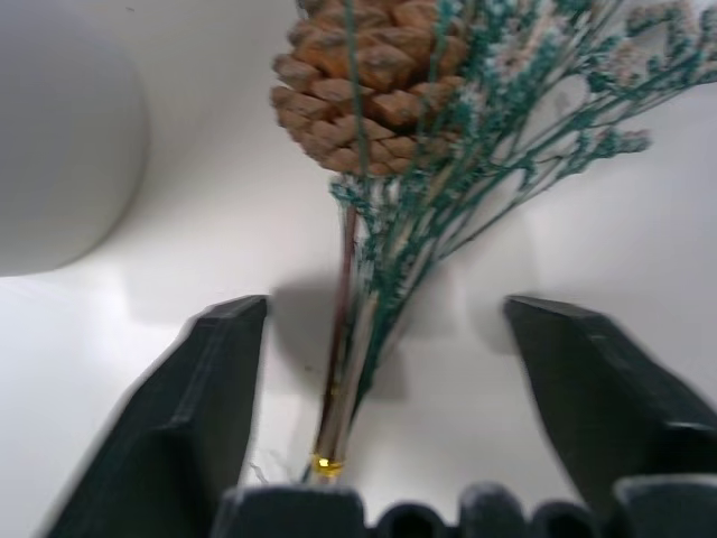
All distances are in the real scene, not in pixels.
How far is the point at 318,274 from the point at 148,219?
Around 4.8 centimetres.

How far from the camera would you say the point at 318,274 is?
11.0 centimetres.

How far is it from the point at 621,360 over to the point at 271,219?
It comes to 8.1 centimetres.

